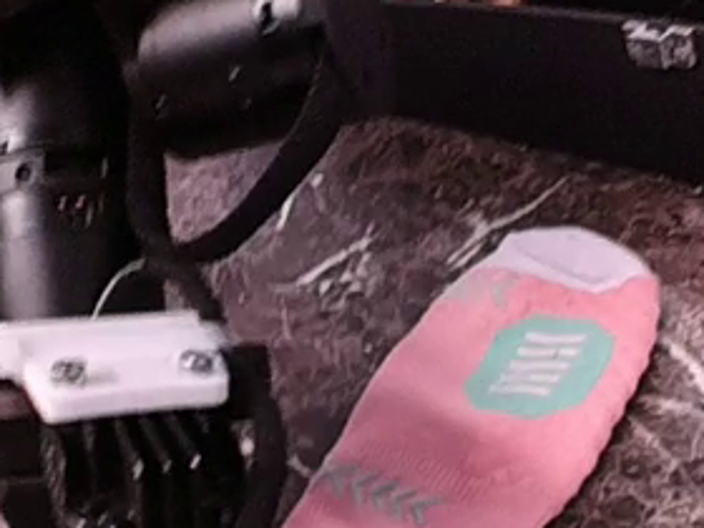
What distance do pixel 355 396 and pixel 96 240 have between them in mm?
130

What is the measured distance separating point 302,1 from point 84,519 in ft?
0.410

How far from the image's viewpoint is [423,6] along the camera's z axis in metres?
0.408

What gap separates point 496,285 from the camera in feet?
1.025

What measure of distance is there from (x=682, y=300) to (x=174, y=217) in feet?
0.978

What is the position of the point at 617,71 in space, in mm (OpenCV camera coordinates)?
(108, -81, 339)

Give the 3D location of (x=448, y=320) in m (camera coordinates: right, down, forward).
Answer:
(0.035, 0.020, 0.310)

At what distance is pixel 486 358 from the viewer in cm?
29.0

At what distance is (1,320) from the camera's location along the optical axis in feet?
0.713

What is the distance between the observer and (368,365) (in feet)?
1.078

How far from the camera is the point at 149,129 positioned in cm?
22.5

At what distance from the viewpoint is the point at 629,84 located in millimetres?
338

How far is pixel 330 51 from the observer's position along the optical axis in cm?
19.9

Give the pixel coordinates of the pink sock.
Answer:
(476, 441)

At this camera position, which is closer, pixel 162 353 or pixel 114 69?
pixel 162 353

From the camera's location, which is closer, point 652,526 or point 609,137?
point 652,526

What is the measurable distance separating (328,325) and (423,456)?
0.331 ft

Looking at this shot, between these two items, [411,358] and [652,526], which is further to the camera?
[411,358]
